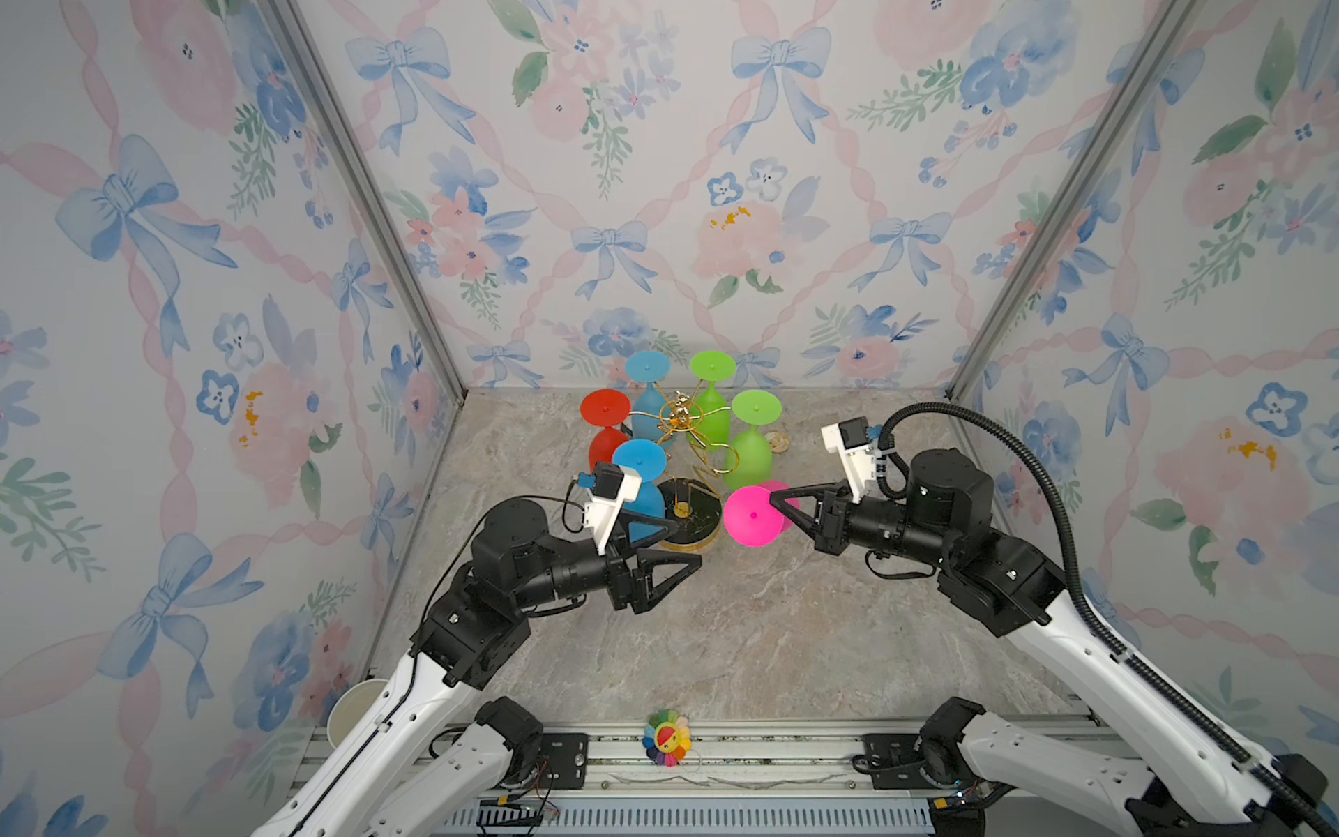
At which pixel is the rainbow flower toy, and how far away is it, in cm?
(667, 738), 76.7 cm
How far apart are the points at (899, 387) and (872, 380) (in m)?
0.073
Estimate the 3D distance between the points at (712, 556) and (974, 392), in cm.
75.1
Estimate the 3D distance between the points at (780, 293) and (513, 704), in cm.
87.4
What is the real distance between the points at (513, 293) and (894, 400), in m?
0.886
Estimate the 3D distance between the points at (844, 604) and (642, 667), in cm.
36.5
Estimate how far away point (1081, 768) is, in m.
0.528
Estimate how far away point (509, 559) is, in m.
0.461
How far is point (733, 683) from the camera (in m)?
0.831
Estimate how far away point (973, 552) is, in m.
0.518
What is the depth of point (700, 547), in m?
0.981
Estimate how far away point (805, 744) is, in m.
0.783
